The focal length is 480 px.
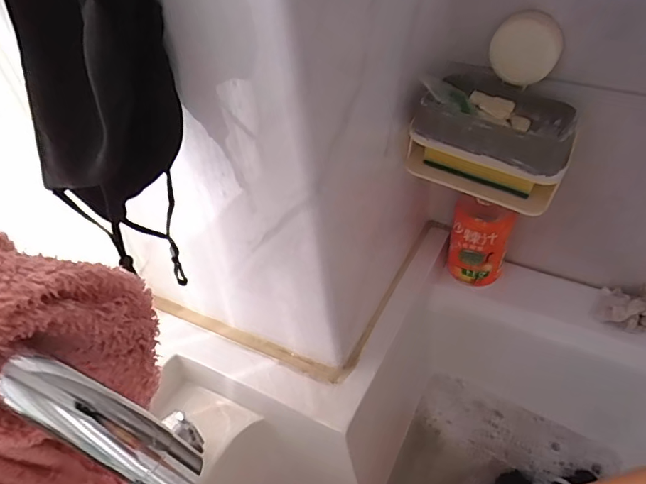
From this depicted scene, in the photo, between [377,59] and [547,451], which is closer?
[377,59]

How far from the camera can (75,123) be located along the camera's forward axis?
0.28m

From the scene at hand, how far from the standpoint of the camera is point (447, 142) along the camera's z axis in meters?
0.38

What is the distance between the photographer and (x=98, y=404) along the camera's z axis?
18.1 cm

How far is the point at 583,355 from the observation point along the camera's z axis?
18.78 inches

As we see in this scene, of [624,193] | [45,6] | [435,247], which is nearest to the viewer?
[45,6]

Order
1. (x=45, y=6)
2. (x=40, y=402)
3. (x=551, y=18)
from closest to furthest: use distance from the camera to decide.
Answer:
(x=40, y=402)
(x=45, y=6)
(x=551, y=18)

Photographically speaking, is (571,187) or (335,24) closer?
(335,24)

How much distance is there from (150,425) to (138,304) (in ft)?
0.21

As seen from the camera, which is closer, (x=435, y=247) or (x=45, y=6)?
(x=45, y=6)

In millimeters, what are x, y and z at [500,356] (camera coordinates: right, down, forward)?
(207, 134, 542)

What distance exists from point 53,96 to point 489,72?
33.4 centimetres

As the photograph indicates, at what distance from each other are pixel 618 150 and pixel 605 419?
28.7cm

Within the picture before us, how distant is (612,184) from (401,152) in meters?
0.21

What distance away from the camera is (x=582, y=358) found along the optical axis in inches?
18.87

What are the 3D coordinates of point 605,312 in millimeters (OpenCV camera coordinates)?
(293, 73, 473)

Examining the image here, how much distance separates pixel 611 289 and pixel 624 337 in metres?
0.05

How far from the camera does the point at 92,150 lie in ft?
0.92

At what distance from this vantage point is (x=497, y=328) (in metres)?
0.53

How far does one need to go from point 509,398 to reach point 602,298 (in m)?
0.16

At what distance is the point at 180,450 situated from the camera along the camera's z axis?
0.20 metres

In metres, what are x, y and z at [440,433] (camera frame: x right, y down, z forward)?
(0.139, 0.226, 0.555)

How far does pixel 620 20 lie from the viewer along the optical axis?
12.90 inches
